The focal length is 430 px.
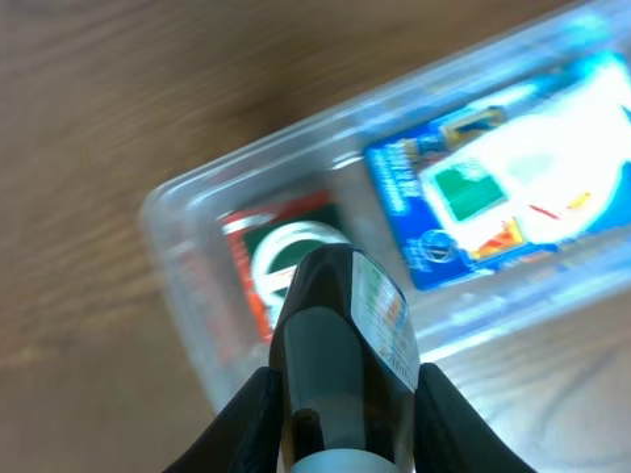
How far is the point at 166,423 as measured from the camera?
1.059 feet

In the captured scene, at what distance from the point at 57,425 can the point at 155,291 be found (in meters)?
0.130

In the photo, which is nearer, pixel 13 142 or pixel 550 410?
pixel 550 410

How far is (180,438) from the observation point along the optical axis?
0.322 m

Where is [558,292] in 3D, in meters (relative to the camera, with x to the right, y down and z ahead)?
(0.170, 0.039, 0.290)

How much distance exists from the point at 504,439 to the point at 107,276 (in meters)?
0.314

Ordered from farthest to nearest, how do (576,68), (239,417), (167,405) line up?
(167,405)
(576,68)
(239,417)

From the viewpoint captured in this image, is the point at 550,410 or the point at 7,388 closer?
the point at 550,410

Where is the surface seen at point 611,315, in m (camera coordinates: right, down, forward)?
(0.207, 0.056, 0.286)

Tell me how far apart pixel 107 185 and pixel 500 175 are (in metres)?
0.276

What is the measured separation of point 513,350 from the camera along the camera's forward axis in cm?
29.4

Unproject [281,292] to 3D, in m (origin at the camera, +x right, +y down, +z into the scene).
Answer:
(-0.019, 0.032, 0.244)

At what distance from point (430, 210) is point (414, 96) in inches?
2.73

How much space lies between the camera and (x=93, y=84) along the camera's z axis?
1.073 feet

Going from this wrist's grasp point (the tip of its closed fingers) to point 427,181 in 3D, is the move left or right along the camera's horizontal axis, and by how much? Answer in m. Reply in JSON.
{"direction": "right", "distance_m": 0.061}

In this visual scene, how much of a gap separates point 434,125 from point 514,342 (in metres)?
0.161

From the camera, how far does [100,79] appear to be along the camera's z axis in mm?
326

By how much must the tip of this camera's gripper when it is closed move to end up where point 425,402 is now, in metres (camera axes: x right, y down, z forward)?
(0.016, -0.004, -0.020)

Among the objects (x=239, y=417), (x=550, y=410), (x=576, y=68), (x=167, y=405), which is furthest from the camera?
(x=167, y=405)

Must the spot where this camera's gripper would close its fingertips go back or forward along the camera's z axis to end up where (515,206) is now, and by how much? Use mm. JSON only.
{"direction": "forward", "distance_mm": 144}

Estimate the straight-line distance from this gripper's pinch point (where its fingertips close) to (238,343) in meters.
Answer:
0.234

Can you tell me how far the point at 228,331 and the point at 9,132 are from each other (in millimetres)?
227

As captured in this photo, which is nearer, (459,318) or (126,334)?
(459,318)

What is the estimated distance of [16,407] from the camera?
13.22 inches

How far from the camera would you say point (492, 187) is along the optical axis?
23.8 centimetres

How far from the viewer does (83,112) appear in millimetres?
328

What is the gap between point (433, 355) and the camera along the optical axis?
301 mm
